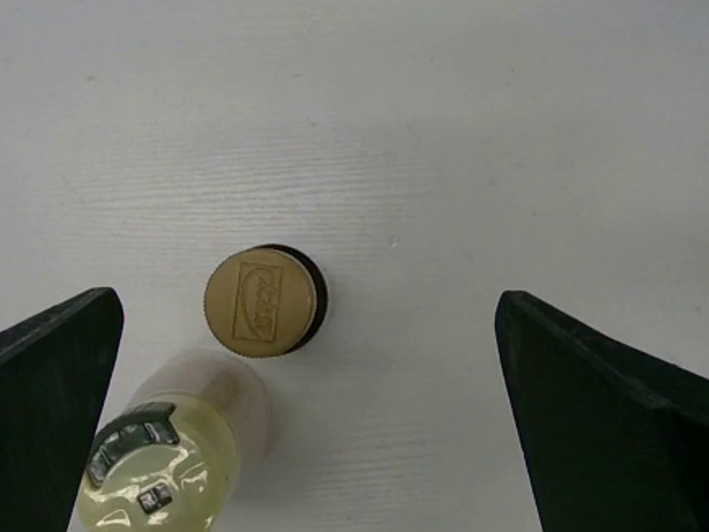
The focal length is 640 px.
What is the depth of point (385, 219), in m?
0.312
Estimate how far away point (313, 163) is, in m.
0.314
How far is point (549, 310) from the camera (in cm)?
12.6
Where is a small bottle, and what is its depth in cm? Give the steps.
Position in the image: (166, 463)
Edges: (120, 417), (227, 495)
Size in pixels = sqrt((227 - 120)^2 + (495 - 417)^2) = 132 px
Physical size ≈ 4.2 cm
Depth = focal length * physical size / size in pixels = 640 * 4.2 / 132 = 20.4 cm
